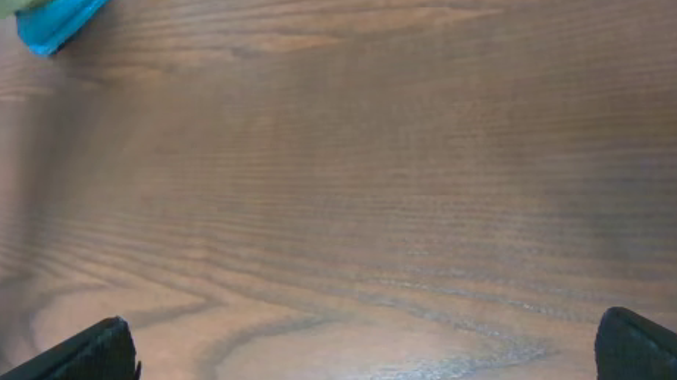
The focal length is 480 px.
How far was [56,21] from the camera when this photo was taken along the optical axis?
49.1 cm

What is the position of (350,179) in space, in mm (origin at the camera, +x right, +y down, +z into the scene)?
(7, -6, 281)

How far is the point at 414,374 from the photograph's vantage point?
0.753ft

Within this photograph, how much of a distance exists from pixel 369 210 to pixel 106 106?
298mm

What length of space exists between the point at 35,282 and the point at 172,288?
0.542 feet

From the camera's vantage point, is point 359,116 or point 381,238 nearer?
point 381,238

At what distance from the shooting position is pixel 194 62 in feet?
1.29

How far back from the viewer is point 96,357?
3.36 inches

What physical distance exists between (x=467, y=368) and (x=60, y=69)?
503mm

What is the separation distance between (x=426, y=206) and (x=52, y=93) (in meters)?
0.44

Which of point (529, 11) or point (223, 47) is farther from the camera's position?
point (223, 47)

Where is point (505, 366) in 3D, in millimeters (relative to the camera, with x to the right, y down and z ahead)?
(74, 78, 210)

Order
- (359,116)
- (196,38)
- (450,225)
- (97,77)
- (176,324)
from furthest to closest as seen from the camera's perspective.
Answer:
(97,77) → (196,38) → (176,324) → (359,116) → (450,225)

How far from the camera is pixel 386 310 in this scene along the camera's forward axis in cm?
24.6

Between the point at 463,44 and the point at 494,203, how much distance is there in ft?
0.32

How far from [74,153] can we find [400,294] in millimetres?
349

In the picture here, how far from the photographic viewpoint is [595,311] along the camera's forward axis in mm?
198

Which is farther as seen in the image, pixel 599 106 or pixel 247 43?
pixel 247 43

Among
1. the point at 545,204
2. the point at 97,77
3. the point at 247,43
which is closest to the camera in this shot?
the point at 545,204

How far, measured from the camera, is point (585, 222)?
0.688ft

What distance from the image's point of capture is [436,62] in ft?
0.90

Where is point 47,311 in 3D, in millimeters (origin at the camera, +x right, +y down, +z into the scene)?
(-232, 97, 389)

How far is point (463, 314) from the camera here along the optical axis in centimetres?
22.6
